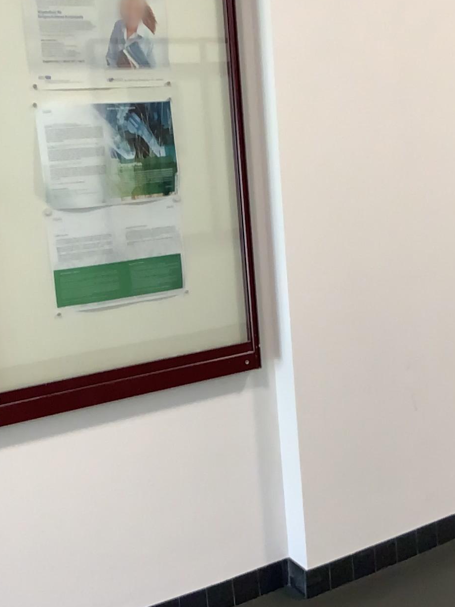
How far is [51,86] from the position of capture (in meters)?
2.15

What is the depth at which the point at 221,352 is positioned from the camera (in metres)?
2.52

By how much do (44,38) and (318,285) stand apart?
1.13 m

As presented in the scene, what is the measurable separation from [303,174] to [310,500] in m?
1.07

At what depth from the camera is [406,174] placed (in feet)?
8.92

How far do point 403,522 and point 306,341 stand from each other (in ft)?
2.75

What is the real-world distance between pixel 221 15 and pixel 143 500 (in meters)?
1.51

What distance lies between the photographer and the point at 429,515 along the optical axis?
2969 mm

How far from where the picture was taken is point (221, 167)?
8.04 ft

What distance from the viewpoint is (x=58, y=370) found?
2.28 m

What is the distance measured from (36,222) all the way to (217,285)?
0.62 m

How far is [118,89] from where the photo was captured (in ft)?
7.36

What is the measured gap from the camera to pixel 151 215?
2.35 meters

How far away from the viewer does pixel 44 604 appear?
2.35m

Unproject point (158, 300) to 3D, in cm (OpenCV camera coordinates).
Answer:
(-21, -1, 240)

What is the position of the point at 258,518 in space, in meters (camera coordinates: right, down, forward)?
(0.11, 0.73, 2.71)

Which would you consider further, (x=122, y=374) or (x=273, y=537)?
(x=273, y=537)

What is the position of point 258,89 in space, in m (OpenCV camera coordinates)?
(0.10, -0.66, 2.44)

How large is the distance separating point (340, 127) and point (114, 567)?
1556 mm
